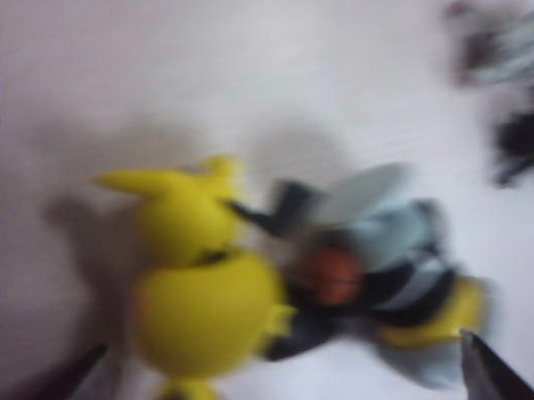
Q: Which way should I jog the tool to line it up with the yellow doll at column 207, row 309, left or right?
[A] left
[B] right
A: A
